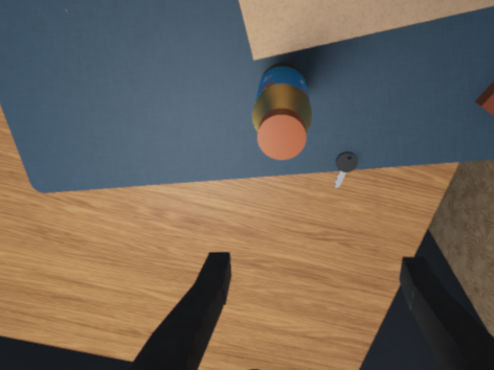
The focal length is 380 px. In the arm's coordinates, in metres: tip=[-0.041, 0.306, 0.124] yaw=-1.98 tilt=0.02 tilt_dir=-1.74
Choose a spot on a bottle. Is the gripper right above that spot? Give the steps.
Bottle: at (282, 112)
Going straight down, the gripper lands at: (301, 138)
Offset right in the picture ≈ -0.013 m
Offset up in the picture ≈ 0.025 m
Picture right, in the arm's axes = (cos(yaw), sin(yaw)) = (cos(-1.98), sin(-1.98)) = (-0.398, -0.917)
Picture up, in the arm's axes = (-sin(yaw), cos(yaw)) = (0.917, -0.398)
Move = offset right * picture right + offset up * picture up = -0.013 * (-0.398, -0.917) + 0.025 * (0.917, -0.398) = (0.028, 0.002) m
Target = tip + move = (-0.041, 0.306) + (0.028, 0.002) = (-0.013, 0.308) m
Length of the move = sqrt(0.028^2 + 0.002^2) = 0.028 m
Lined up (within 0.02 m)? 0.028 >= 0.02, so no
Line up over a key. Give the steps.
Key: at (344, 165)
Going straight down, the gripper lands at: (301, 138)
Offset right in the picture ≈ 0.050 m
Offset up in the picture ≈ -0.069 m
Picture right, in the arm's axes = (cos(yaw), sin(yaw)) = (cos(-1.98), sin(-1.98)) = (-0.398, -0.917)
Picture up, in the arm's axes = (-sin(yaw), cos(yaw)) = (0.917, -0.398)
Move = offset right * picture right + offset up * picture up = 0.050 * (-0.398, -0.917) + (-0.069) * (0.917, -0.398) = (-0.083, -0.018) m
Target = tip + move = (-0.041, 0.306) + (-0.083, -0.018) = (-0.124, 0.288) m
Length of the move = sqrt((-0.083)^2 + (-0.018)^2) = 0.085 m
Lined up before moving (within 0.02 m)? 0.085 >= 0.02, so no
